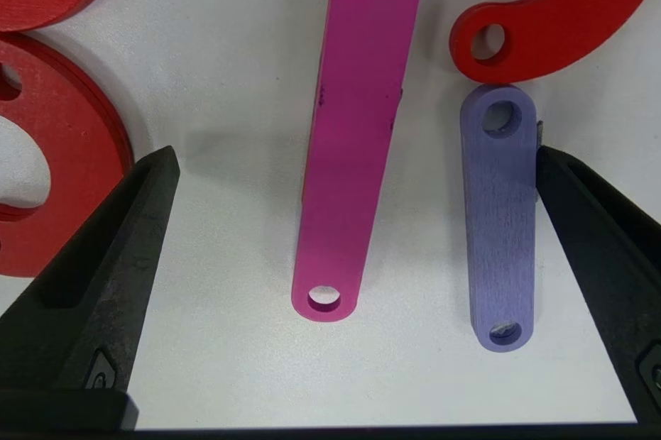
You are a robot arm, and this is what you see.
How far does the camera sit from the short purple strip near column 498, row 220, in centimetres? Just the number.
12.9
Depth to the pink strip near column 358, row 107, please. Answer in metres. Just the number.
0.113
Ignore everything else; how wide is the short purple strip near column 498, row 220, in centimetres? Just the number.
1.9
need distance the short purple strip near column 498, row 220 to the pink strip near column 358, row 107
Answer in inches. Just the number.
2.1
